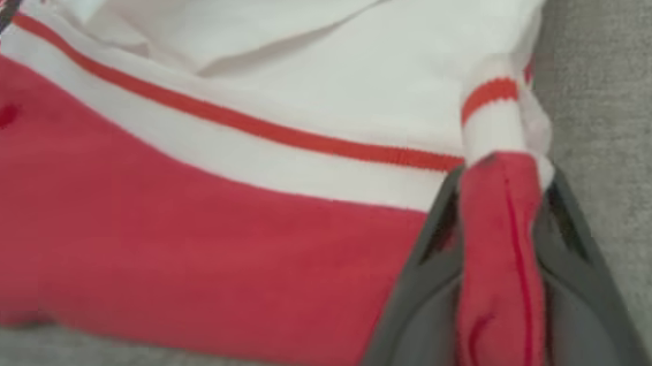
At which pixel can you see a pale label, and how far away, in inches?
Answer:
There isn't a pale label in this view.
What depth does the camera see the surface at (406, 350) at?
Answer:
2.7 in.
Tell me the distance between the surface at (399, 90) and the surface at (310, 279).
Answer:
1.7 in.
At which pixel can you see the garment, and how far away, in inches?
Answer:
(88, 215), 5.6 in
